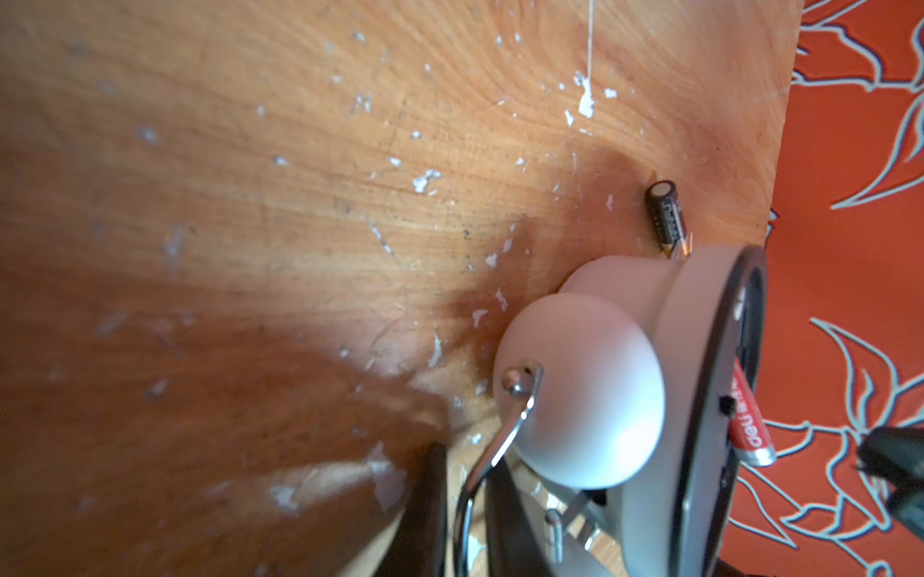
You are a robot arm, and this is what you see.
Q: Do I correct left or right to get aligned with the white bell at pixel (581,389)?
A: right
